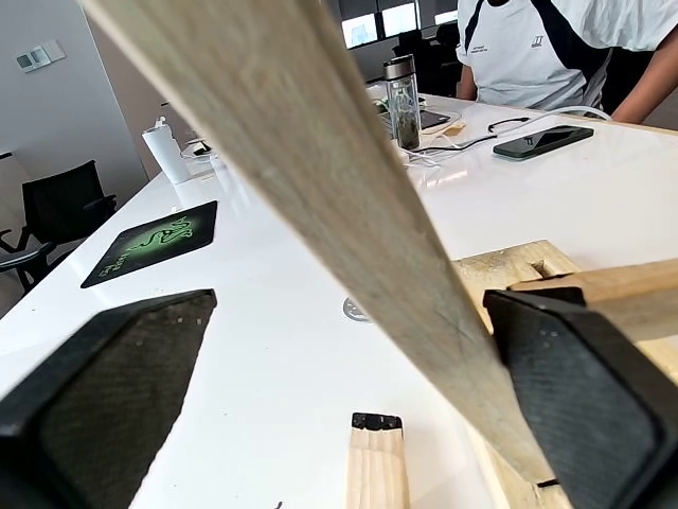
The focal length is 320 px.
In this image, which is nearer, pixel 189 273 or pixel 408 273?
pixel 408 273

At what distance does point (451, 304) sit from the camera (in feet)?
0.234

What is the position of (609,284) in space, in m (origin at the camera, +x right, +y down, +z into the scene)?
(0.074, 0.002, 0.091)

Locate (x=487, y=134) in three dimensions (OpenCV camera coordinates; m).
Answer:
(0.253, -0.257, 0.576)

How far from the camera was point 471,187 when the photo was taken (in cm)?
43.2

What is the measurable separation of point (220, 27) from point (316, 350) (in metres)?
0.245

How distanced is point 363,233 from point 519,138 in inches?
22.09

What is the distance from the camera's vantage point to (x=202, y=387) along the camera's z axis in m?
0.269

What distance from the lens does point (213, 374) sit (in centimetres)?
27.7

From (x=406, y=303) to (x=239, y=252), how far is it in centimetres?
41.2

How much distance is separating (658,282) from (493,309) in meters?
0.058

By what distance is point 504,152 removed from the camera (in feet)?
1.597

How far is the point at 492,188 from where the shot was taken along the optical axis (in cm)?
41.6

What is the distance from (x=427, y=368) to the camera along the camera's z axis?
79 millimetres

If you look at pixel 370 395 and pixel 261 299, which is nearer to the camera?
pixel 370 395

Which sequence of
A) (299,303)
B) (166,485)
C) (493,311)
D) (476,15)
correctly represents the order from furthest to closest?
(476,15) > (299,303) > (166,485) > (493,311)

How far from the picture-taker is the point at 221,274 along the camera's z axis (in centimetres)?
41.2

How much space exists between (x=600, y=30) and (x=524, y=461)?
1118 mm

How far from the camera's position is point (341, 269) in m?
0.068

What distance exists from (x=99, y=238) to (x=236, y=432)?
62.5 centimetres

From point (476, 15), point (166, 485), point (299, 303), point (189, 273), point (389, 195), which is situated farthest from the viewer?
point (476, 15)

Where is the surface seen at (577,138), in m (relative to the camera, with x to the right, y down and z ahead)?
(0.333, -0.201, 0.462)

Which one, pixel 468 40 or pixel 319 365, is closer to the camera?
pixel 319 365
